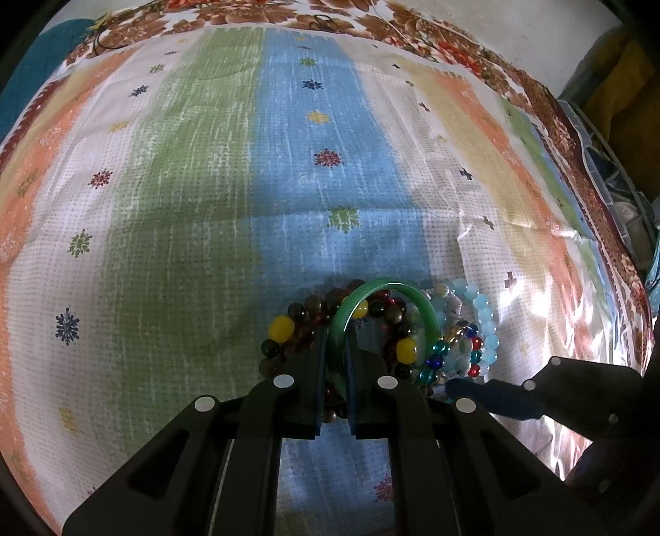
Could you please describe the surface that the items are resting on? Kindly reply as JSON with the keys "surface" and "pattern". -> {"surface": "cloth", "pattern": "multicoloured stripes with small snowflake-like motifs"}
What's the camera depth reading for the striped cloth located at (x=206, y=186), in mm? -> 146
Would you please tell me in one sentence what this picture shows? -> A black robotic gripper is positioned at a green ring-shaped bangle, with several beaded bracelets beside it on a colourful cloth.
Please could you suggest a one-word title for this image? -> Jewellery
